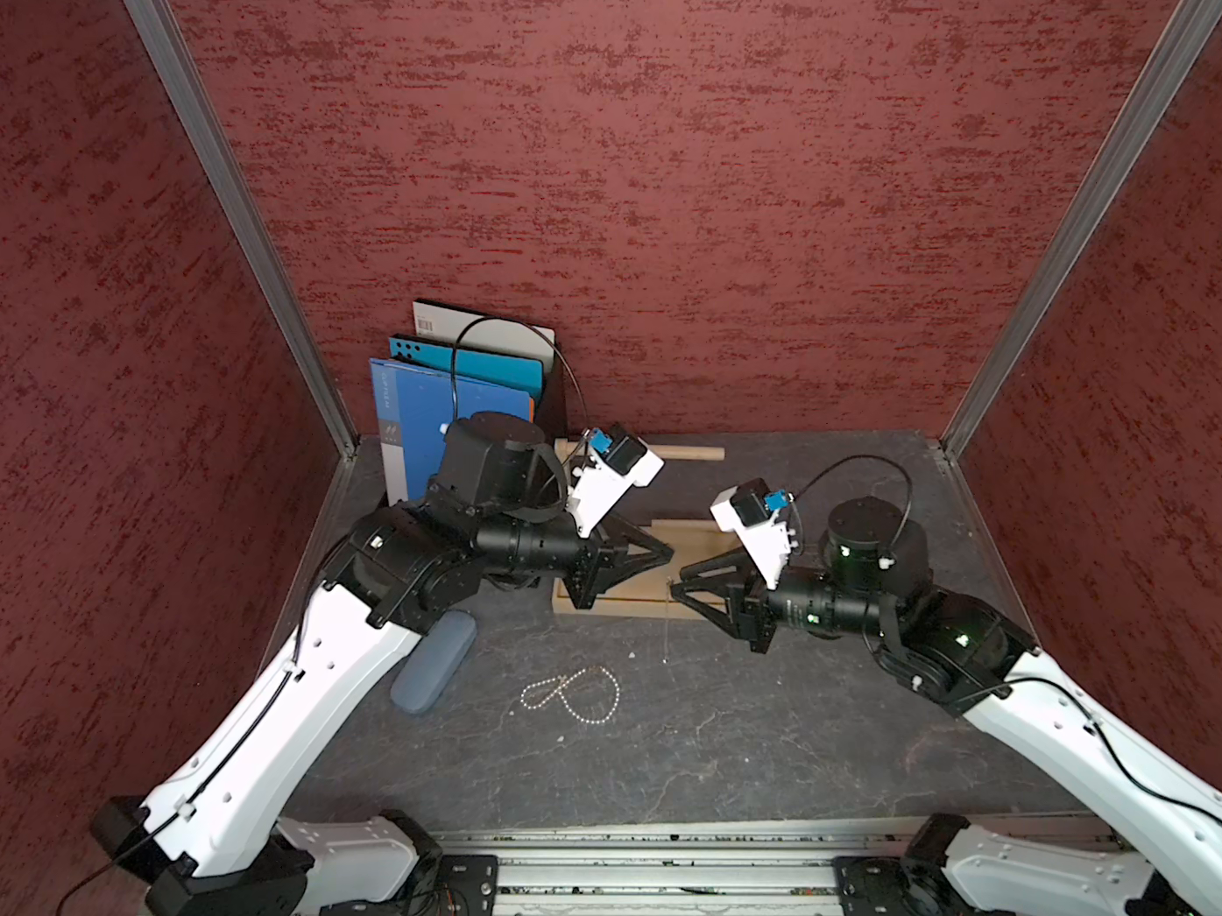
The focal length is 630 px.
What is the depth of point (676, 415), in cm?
123.0
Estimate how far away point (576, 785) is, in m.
0.836
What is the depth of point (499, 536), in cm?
49.3
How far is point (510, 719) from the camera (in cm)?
88.8
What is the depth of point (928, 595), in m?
0.518
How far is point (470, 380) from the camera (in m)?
0.884
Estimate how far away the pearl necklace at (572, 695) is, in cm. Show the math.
Opposite edges: (522, 695), (623, 695)
Actual span ~ 14.5 cm
Span in the image = 623 - 522 = 101 px
Depth = focal length * actual span / span in the image = 630 * 14.5 / 101 = 90.4 cm
